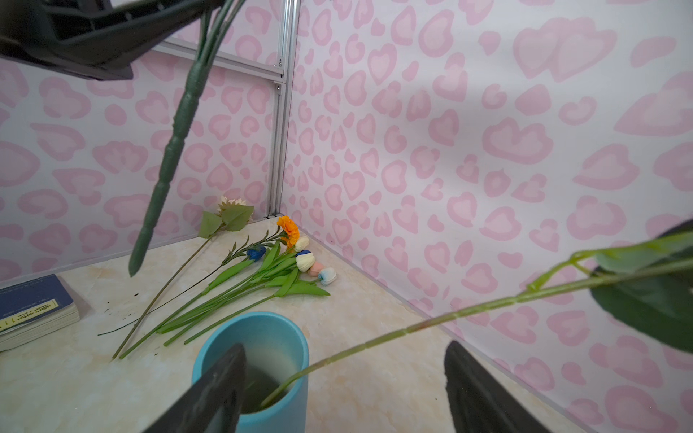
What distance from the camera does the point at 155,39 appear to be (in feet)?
0.439

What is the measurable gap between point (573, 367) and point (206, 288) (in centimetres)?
67.4

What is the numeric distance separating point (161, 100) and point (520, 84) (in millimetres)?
700

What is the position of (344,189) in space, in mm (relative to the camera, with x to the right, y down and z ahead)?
(0, -71, 660)

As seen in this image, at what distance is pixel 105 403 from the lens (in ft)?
0.960

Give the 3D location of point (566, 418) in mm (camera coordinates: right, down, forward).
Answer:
(367, 311, 399)

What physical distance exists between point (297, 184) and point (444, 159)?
454mm

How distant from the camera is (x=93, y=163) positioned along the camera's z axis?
48.6 centimetres

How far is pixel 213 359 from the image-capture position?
0.535 ft

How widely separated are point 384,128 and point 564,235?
38.0 centimetres

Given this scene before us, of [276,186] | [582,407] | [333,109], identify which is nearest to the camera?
[582,407]

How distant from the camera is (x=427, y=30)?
46.9cm

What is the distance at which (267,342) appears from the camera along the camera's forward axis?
0.646 ft

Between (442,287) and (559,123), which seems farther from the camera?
(442,287)

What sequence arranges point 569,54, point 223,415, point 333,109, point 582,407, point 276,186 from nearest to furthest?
point 223,415 → point 569,54 → point 582,407 → point 333,109 → point 276,186

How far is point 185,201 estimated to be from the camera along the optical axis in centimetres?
64.4

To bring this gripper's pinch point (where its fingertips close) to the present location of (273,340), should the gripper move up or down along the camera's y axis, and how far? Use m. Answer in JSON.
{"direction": "down", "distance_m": 0.042}

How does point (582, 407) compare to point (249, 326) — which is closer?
point (249, 326)

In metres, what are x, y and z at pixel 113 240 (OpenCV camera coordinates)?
(-0.533, 0.049, 0.557)

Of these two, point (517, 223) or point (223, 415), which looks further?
point (517, 223)

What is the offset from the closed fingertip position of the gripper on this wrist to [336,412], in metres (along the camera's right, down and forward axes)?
(-0.010, 0.204, 0.243)

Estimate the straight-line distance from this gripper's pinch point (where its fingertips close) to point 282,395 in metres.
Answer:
0.105

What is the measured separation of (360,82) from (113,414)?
67.1 centimetres

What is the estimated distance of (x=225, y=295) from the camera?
17.87 inches

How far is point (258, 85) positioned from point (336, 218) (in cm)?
40.7

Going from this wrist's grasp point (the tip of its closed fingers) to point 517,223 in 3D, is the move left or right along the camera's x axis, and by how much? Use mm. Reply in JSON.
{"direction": "right", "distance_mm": 307}

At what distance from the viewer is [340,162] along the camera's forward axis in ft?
2.136
